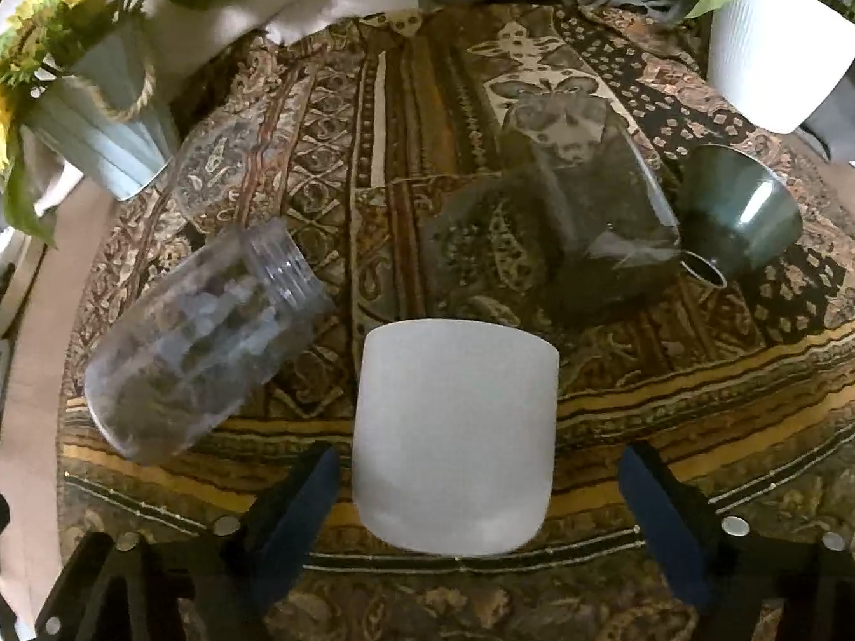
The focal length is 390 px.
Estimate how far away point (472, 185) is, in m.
0.22
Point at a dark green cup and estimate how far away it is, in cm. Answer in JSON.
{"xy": [743, 212], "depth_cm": 14.7}
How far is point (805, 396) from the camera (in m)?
0.16
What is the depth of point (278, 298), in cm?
14.0
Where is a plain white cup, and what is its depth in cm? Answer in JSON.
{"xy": [457, 441], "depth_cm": 10.2}
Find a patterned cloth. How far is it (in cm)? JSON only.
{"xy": [758, 398], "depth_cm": 16.0}
